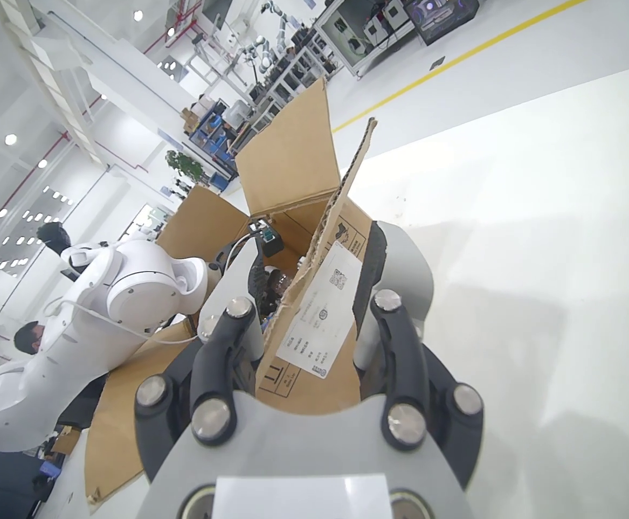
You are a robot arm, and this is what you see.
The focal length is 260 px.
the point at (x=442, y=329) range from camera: 29 centimeters
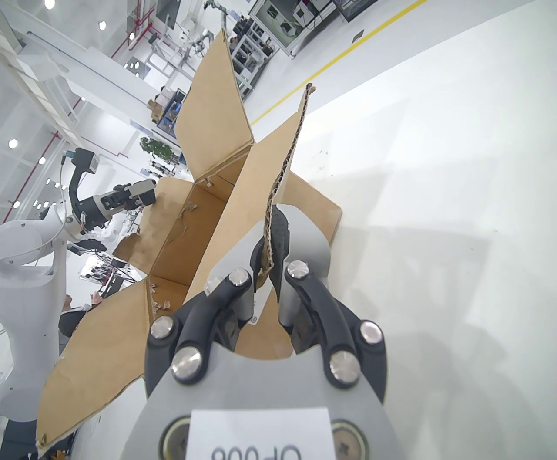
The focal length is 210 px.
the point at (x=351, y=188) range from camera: 30 centimeters
